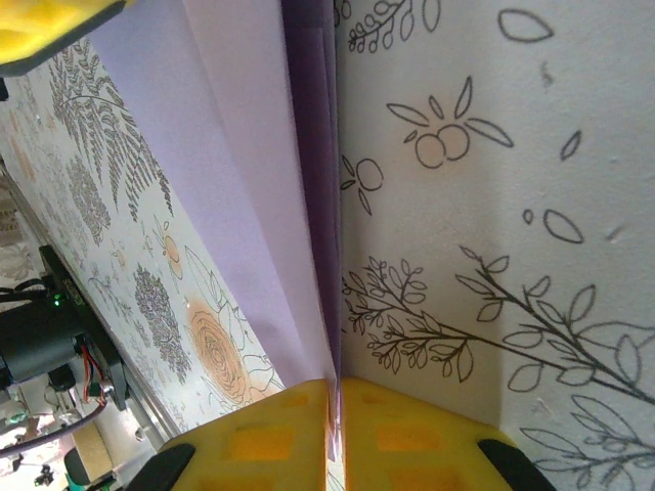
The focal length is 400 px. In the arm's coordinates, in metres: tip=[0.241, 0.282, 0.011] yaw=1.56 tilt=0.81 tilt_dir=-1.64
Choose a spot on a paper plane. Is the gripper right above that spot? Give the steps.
Paper plane: at (236, 153)
Where the gripper would land: (343, 391)
Gap right in the picture ≈ -0.029 m
Gap up in the picture ≈ 0.053 m
Picture right, in the arm's axes = (cos(yaw), sin(yaw)) = (cos(1.56), sin(1.56)) = (0.011, 1.000)
Picture up, in the arm's axes = (-sin(yaw), cos(yaw)) = (-1.000, 0.011)
Move = gap right · picture right + gap up · picture up = -0.029 · (0.011, 1.000) + 0.053 · (-1.000, 0.011) = (-0.053, -0.028) m
Target = tip + move = (0.241, 0.282) + (-0.053, -0.028) = (0.188, 0.254) m
Distance to move = √((-0.053)² + (-0.028)²) = 0.060 m
Lined up (within 0.02 m)? 0.060 ≥ 0.02, so no
